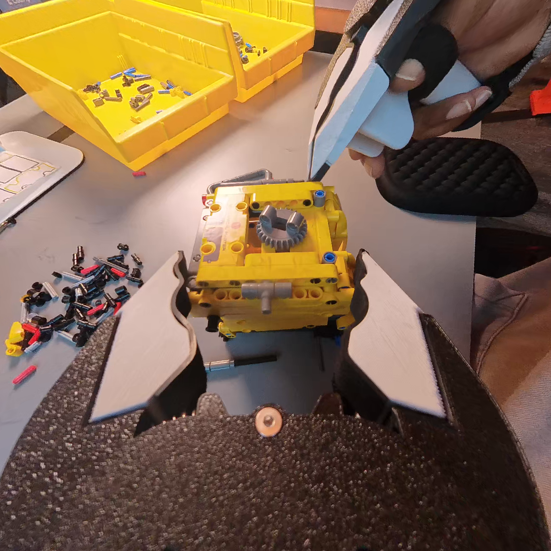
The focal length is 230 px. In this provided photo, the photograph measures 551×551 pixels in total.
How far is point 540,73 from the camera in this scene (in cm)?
188.4

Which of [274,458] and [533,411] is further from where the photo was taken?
[533,411]

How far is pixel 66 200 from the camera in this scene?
29.5cm

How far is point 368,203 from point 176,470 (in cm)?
30.4

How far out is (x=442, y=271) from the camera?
0.785 ft

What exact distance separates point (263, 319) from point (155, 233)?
198mm

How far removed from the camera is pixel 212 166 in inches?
12.77

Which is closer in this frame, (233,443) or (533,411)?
(233,443)

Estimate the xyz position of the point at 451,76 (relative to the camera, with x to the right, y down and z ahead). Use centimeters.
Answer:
(11.8, -13.4, 15.5)

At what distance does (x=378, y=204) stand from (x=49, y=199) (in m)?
0.417

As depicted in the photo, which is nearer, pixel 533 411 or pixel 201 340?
pixel 533 411

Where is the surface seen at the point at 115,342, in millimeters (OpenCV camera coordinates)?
(-52, 22, 75)

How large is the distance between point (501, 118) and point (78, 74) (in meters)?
2.367

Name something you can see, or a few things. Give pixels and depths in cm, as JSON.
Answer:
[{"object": "grey toothed gear", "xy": [281, 228], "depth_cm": 13.6}, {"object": "grey bench", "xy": [402, 268], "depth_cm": 24.2}, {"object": "yellow block model", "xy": [268, 268], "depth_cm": 11.6}]

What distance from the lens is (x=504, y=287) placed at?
0.223m

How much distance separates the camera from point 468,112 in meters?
0.159

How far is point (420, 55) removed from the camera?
129 mm

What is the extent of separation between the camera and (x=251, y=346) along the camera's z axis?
0.677 ft
